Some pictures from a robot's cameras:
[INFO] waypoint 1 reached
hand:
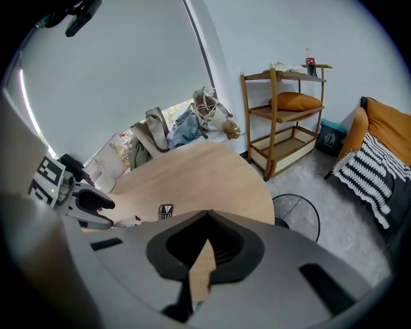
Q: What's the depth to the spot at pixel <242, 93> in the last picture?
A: The depth is 50.9 cm.
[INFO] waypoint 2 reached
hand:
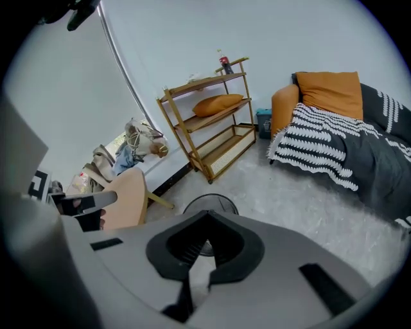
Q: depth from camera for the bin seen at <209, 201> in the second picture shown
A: Estimated at 43.1 cm.
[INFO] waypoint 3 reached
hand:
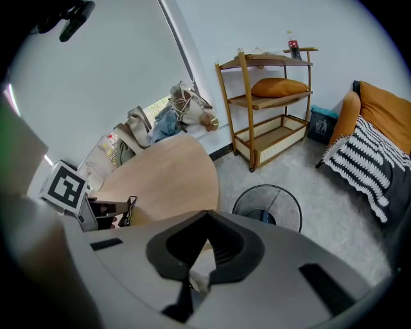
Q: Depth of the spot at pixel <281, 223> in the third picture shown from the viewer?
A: That's 40.4 cm.
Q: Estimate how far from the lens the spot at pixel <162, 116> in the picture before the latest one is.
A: Depth: 62.8 cm.
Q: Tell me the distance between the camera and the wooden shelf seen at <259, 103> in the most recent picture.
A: 38.6 cm, roughly.
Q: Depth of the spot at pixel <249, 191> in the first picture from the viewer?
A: Maybe 19.5 cm.
